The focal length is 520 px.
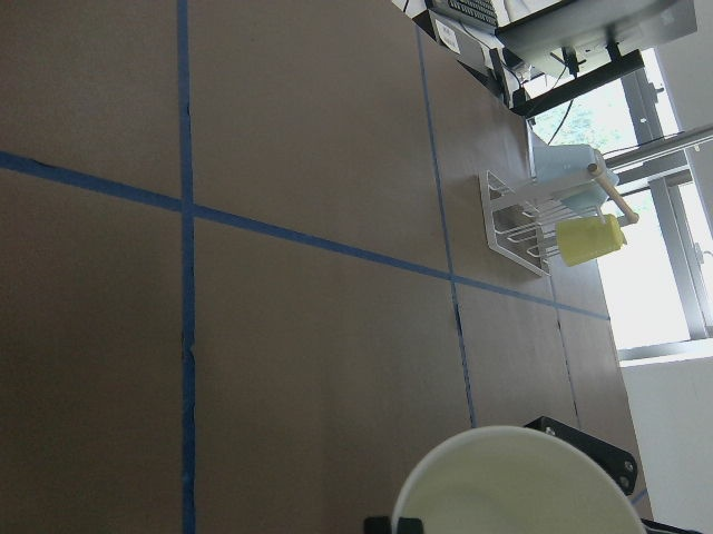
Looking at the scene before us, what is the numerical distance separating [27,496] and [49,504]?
0.012 metres

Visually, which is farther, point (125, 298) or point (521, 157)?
point (521, 157)

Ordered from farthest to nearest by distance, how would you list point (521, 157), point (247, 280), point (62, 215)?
1. point (521, 157)
2. point (247, 280)
3. point (62, 215)

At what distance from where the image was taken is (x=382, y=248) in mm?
569

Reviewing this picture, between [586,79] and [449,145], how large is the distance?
563mm

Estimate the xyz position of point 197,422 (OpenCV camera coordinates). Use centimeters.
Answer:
(-10.6, 10.1, 34.5)

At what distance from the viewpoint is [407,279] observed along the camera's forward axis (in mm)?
594

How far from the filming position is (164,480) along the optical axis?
318mm

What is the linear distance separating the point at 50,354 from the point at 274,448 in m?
0.173

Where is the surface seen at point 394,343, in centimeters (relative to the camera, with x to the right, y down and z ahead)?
(4.0, 7.7, 54.4)

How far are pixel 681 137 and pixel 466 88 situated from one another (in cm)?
67.4

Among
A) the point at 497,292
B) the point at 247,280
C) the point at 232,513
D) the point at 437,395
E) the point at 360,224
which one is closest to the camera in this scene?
the point at 232,513

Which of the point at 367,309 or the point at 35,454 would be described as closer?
the point at 35,454

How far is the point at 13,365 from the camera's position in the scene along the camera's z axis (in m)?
0.270

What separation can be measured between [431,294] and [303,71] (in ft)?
0.957

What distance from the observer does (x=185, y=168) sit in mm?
386

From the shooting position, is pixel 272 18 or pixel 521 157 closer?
pixel 272 18

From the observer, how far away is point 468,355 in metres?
0.666

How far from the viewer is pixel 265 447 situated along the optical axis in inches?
15.06

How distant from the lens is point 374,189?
1.914 ft

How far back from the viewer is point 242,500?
35.7 cm

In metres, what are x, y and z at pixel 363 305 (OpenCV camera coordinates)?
(0.007, 0.036, 0.518)

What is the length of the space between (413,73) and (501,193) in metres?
0.274
